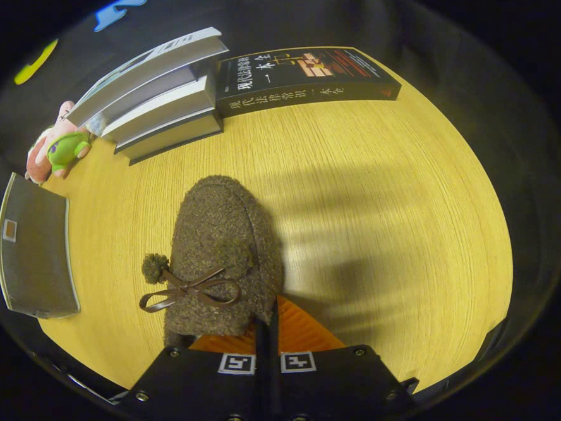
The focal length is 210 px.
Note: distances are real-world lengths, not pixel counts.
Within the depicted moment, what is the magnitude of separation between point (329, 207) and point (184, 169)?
0.590ft

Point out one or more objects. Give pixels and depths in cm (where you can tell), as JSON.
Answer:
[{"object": "grey box", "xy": [37, 253]}, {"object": "plush toy", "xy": [58, 147]}, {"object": "dark book", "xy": [302, 76], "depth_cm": 23.2}]

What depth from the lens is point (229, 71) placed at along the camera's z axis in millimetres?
265

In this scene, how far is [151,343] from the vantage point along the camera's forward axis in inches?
6.33

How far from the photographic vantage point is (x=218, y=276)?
0.11m

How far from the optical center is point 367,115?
23.4cm

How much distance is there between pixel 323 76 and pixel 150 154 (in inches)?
11.04

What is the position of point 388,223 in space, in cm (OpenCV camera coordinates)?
(10.3, 1.3, 17.9)

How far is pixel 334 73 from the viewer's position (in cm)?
22.8

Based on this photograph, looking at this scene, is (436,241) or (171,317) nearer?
(171,317)

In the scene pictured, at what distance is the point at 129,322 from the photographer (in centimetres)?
17.3

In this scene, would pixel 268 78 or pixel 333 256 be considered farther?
pixel 268 78

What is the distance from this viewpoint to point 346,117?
9.26 inches

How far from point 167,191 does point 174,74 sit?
177 mm

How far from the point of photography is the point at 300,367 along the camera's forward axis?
55 mm

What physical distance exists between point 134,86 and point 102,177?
0.20 meters

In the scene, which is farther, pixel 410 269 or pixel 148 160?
pixel 148 160

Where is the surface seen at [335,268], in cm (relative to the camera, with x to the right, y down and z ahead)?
(4.9, 5.8, 17.2)
